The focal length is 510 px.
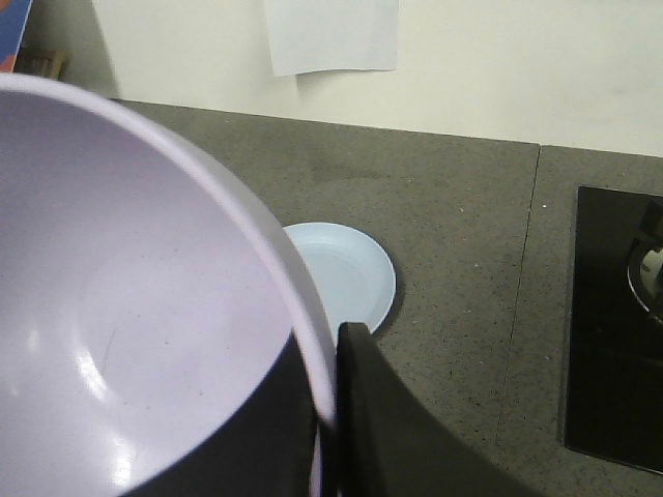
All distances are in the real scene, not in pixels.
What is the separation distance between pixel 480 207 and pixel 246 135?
1.478 ft

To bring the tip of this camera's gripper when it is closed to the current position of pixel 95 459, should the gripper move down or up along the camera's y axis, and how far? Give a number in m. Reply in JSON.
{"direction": "down", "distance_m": 0.038}

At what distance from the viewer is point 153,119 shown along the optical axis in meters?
1.027

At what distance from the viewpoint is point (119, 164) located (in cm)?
13.3

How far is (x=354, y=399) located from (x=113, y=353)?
10.5 cm

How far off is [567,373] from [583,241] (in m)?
0.197

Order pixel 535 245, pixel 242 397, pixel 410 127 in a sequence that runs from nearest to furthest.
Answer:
pixel 242 397
pixel 535 245
pixel 410 127

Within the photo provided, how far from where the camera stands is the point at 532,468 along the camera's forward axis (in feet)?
1.549

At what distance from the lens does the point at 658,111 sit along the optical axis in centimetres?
72.7

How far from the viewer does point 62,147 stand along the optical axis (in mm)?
130

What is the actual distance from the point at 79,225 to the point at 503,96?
0.759 metres

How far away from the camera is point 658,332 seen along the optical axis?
1.808 feet

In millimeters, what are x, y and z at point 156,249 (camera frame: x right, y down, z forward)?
(-50, 6, 151)

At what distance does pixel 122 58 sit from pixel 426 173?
2.164ft

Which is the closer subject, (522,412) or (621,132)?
(522,412)

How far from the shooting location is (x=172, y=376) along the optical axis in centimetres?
15.7

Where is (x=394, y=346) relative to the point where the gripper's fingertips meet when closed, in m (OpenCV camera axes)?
(0.074, 0.102, 0.461)

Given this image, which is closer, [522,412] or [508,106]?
[522,412]

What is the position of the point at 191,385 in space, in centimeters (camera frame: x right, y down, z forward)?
(-4.1, 4.7, 15.5)

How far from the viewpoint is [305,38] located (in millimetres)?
815

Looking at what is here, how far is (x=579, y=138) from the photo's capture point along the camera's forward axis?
797mm

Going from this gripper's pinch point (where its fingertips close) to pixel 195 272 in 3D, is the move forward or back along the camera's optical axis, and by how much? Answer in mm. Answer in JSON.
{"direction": "forward", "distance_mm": 28}

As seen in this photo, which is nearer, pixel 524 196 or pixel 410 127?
pixel 524 196

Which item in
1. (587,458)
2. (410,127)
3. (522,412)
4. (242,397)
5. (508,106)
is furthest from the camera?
(410,127)

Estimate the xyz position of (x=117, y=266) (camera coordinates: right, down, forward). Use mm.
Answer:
(-64, 11, 158)

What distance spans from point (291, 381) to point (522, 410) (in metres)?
0.492

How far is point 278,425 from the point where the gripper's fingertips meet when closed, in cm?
4.5
